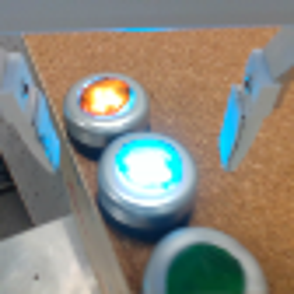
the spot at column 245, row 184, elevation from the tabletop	0.000 m.
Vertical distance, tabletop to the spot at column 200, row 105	0.000 m.
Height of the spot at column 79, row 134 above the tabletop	0.022 m.
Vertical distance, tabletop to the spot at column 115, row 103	0.041 m.
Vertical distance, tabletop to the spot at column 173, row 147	0.040 m.
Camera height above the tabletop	0.234 m.
